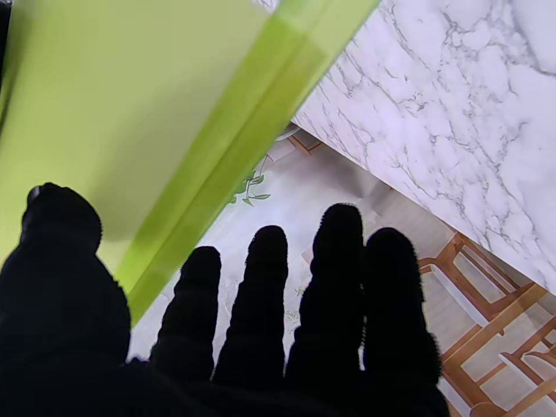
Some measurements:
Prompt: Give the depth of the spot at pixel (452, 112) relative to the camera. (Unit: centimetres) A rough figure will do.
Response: Looks like 30 cm.

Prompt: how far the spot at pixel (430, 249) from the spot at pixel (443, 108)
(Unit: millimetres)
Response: 385 mm

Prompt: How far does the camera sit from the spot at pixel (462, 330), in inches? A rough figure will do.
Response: It's roughly 22 in from the lens.

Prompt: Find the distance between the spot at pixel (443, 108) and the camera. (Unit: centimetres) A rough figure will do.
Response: Around 31 cm.

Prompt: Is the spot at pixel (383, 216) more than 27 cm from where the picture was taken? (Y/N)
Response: Y

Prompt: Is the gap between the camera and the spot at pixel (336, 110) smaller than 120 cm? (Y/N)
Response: Y

